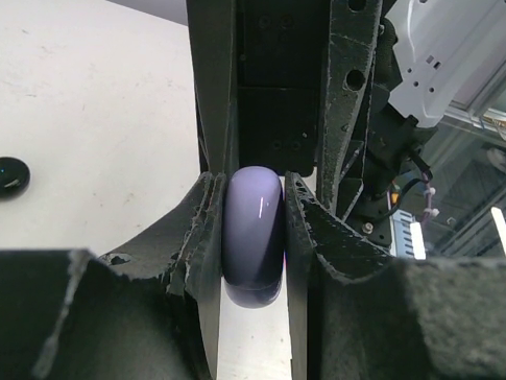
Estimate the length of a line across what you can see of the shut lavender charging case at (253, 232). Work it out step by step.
True span ≈ 4.5 cm
Edges: (253, 166), (253, 308)
Span in pixels = 308 − 166 = 142 px
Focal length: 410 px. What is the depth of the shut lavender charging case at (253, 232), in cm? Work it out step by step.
Depth = focal length × true span / span in pixels = 410 × 4.5 / 142 = 13.0 cm
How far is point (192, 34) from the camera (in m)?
0.18
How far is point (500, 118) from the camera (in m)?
0.82
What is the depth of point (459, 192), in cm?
79.5
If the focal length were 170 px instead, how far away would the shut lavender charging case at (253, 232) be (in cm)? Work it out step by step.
Depth = focal length × true span / span in pixels = 170 × 4.5 / 142 = 5.4 cm
